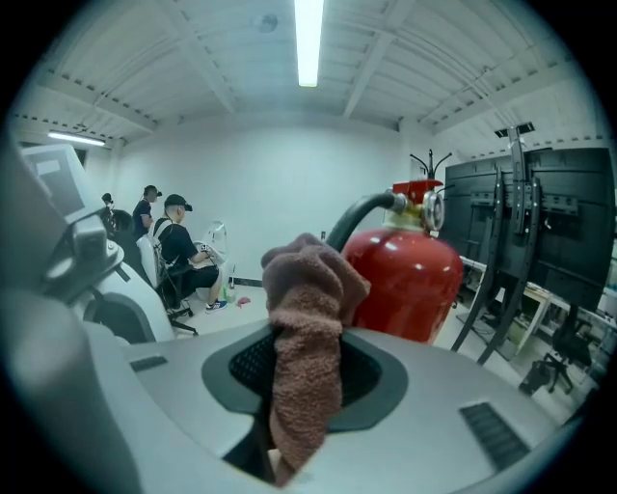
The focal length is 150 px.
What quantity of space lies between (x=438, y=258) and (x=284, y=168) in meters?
2.068

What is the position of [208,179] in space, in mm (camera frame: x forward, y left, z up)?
(1809, 1456, 957)

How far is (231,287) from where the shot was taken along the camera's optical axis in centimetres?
202.2

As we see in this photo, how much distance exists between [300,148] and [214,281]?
1.964 meters

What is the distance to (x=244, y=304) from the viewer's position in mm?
1706

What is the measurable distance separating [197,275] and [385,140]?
2953 millimetres

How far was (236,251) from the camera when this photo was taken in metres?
2.032

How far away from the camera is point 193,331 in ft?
3.508

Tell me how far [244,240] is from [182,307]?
3.926ft

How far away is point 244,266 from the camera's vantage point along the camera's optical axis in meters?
2.087

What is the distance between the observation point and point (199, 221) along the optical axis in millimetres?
1915

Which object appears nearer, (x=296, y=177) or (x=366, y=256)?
(x=366, y=256)

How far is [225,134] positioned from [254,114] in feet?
1.751

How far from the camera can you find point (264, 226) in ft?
6.492

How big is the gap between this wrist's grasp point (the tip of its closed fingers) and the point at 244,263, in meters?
2.195

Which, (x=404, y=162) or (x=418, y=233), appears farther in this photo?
(x=404, y=162)

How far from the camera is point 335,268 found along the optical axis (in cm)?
8.7

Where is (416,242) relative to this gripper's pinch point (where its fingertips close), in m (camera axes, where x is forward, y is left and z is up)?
(-0.008, -0.093, 0.055)

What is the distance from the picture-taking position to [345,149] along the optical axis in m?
1.795

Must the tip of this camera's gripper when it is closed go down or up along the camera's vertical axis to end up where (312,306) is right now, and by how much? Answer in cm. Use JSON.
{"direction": "up", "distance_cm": 2.0}

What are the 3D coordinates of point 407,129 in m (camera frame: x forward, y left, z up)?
(1.596, -1.513, 1.738)

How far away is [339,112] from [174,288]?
2.894 metres

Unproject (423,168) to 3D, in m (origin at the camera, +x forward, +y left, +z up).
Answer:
(1.686, -1.744, 1.143)

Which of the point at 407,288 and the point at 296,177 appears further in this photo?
the point at 296,177

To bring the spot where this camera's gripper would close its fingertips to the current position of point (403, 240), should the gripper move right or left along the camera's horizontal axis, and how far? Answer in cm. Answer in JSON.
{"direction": "right", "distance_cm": 8.7}
